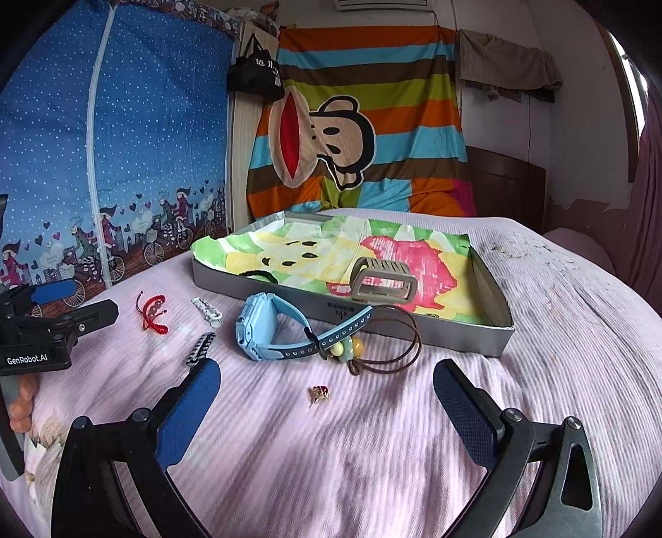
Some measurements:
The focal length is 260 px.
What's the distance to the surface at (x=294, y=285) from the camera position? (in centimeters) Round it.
29
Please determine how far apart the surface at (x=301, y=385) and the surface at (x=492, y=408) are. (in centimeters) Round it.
14
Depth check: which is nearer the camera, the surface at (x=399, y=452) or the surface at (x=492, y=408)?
surface at (x=492, y=408)
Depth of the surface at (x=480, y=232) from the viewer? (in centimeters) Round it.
44
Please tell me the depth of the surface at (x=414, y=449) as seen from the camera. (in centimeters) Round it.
13
